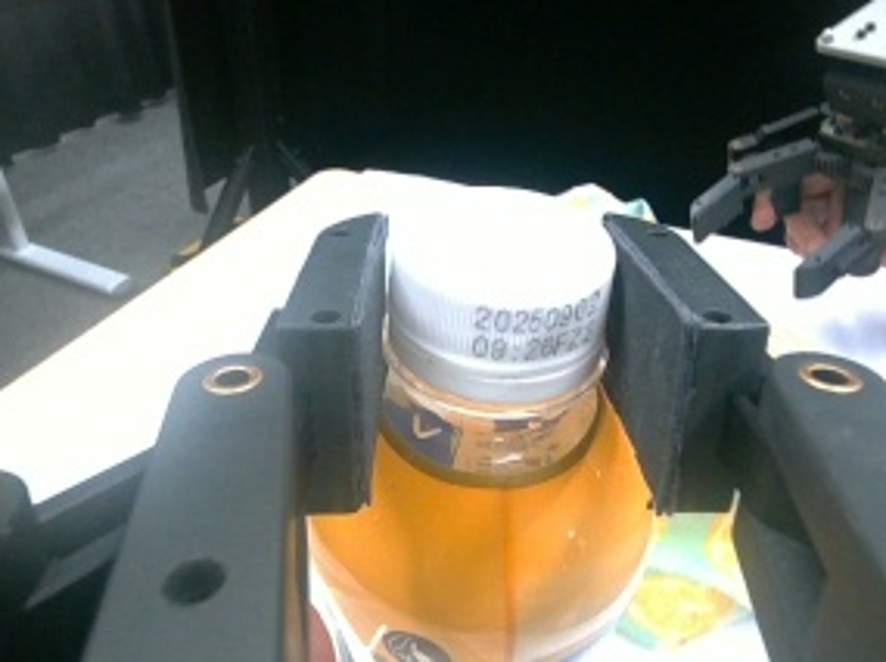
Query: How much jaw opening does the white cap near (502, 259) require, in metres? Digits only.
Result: 0.03
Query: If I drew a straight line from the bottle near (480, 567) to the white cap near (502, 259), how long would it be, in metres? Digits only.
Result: 0.04
